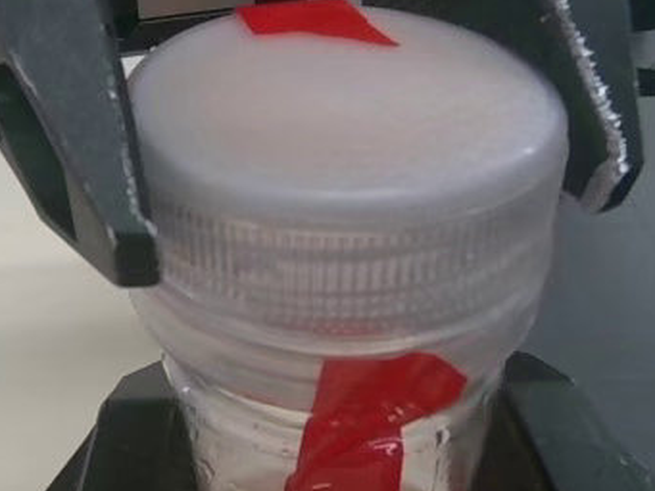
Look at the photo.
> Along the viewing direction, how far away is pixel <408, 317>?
5.5 centimetres
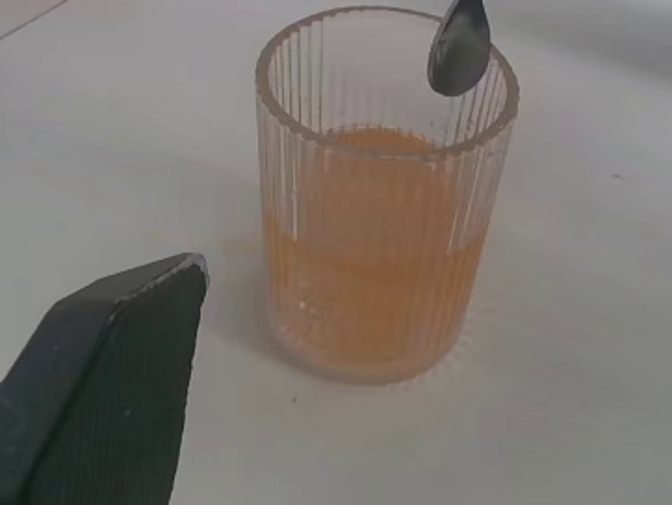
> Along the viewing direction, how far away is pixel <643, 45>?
37.1 centimetres
